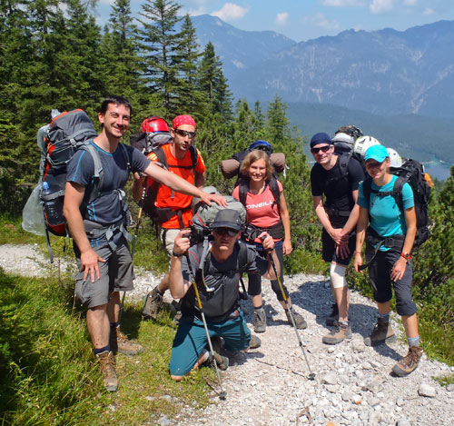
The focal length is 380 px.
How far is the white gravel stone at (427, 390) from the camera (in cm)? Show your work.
Edges: (417, 390), (435, 390)
Physical span ≈ 19.8 cm
Span in pixels = 435 - 417 = 18 px
Distance from the camera = focal length × physical span / span in pixels = 380 × 19.8 / 18 = 418.0 cm
